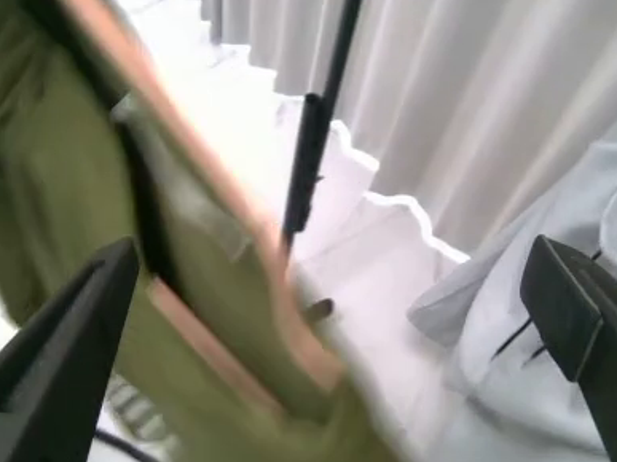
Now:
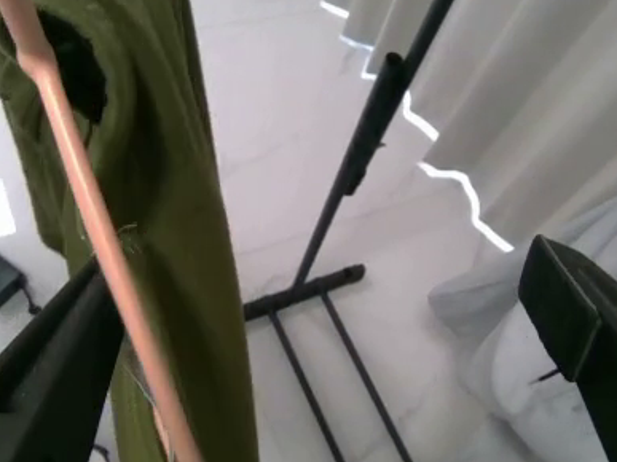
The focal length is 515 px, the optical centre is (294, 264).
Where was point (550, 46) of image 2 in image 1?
[459, 68]
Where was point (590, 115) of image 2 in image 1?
[507, 121]
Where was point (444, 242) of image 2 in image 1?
[404, 263]
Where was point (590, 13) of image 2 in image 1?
[486, 33]
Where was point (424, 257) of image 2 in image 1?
[388, 280]
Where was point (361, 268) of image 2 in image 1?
[328, 302]
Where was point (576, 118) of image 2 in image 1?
[496, 126]
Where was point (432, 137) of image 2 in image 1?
[374, 168]
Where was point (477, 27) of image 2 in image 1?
[392, 63]
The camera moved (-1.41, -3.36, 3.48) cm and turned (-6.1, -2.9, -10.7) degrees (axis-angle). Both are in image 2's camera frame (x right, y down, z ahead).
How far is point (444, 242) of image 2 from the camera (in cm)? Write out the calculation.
Match in image 1: (404, 263)
Lens distortion: small
Without the rotation = (404, 263) rotated by (6.1, 2.9, 10.7) degrees = (435, 231)
Shift in y = 231 - 242 = -11 px
Pixels from centre = 231 - 264 = -33 px
Depth = (focal length * move down - pixels from centre * move ahead) / shift = (515 * (-3.36) - (-33) * 3.48) / (-11) = (-1730.4 - (-114.84)) / (-11) = -1615.56 / (-11) = 146.9 cm
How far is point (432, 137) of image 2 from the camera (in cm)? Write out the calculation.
Match in image 1: (374, 168)
Lens distortion: small
Without the rotation = (374, 168) rotated by (6.1, 2.9, 10.7) degrees = (425, 129)
Shift in y = 129 - 137 = -8 px, too small to triangulate
Depth by eye: about 161.2 cm
